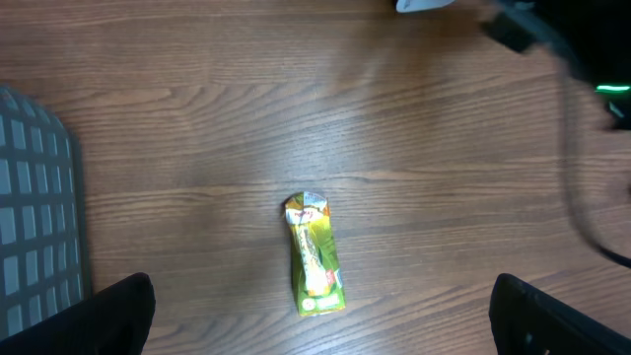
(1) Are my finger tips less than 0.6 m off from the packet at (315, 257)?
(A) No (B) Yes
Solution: (B)
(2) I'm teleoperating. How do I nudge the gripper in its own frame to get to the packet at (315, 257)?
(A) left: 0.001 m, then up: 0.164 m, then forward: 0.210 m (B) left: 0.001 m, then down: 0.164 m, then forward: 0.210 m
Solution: (B)
